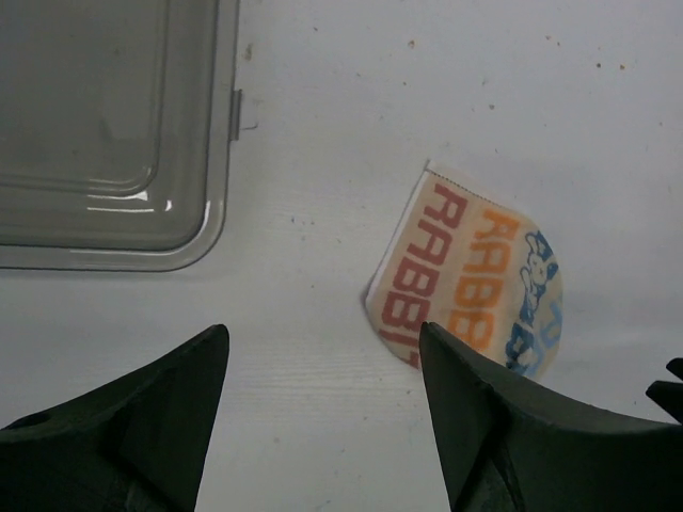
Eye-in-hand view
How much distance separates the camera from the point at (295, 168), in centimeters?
~38.2 centimeters.

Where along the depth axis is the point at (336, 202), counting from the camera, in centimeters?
~39.4 centimeters.

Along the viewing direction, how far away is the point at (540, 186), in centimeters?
~46.2 centimeters.

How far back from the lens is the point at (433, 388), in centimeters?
~12.9 centimeters.

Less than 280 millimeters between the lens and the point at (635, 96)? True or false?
False.

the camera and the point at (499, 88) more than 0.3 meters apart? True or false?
True.

